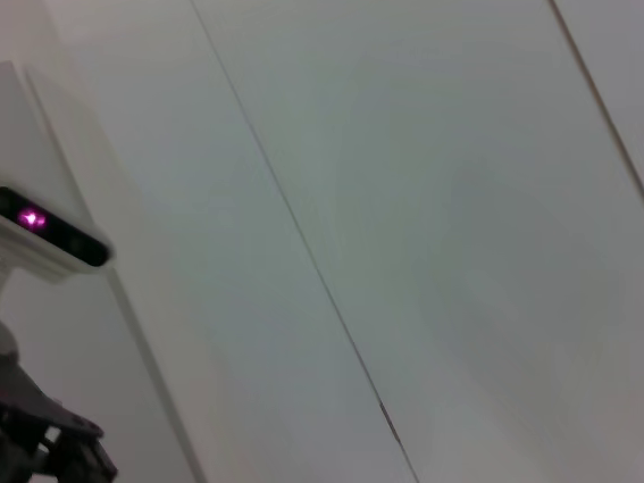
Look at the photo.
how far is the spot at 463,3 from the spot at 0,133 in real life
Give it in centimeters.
approx 127.4 centimeters

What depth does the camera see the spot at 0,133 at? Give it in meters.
That's 1.482 meters.

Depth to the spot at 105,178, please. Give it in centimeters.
Maybe 131.6 centimeters.

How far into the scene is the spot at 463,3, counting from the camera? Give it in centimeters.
47.7 centimeters, roughly.

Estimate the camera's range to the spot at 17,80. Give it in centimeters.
Estimated at 151.9 centimeters.

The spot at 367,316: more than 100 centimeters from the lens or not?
no

